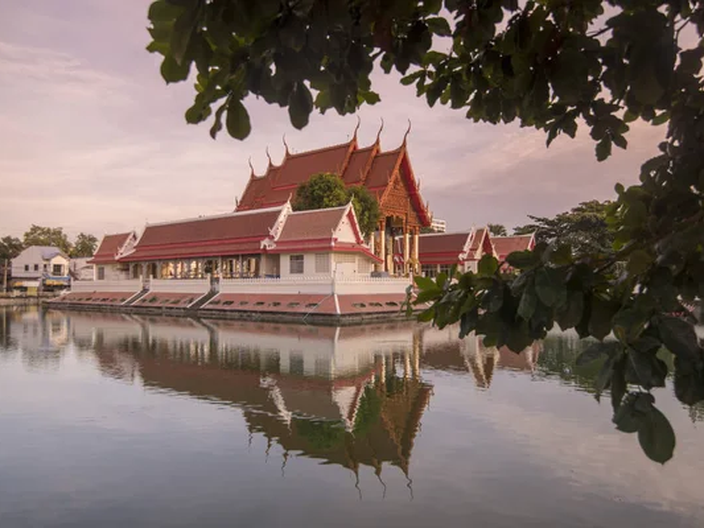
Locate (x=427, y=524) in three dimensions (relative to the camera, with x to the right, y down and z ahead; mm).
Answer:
(559, 1937, 4080)

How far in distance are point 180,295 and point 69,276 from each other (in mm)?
31722

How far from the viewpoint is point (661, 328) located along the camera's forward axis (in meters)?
1.68

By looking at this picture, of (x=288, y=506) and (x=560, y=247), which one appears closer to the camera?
(x=560, y=247)

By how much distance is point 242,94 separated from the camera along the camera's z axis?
1.74m

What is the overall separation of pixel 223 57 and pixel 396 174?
28983mm

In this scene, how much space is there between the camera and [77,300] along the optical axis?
34.0m

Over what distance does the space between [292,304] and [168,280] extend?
10.4 m

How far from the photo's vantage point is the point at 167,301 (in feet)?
93.2

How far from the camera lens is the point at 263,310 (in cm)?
2333

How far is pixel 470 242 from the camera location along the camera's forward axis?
3681cm

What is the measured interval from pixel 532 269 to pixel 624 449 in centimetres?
476

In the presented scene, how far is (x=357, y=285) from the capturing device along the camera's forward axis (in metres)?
23.5

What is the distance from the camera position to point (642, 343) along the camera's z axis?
1670mm

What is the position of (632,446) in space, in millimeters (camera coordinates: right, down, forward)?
(2949, 1927, 5796)

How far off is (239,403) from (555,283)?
6606 mm

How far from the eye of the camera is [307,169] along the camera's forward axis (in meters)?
33.7

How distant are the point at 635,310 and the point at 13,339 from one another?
18.6 meters

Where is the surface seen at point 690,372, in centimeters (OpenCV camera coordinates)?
(102, 33, 166)

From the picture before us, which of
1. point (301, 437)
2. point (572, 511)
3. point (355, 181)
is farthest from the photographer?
point (355, 181)

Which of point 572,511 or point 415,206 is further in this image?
point 415,206

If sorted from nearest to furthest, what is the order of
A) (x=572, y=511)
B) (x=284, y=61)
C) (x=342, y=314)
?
(x=284, y=61) < (x=572, y=511) < (x=342, y=314)

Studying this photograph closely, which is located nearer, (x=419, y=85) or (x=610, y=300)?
(x=610, y=300)
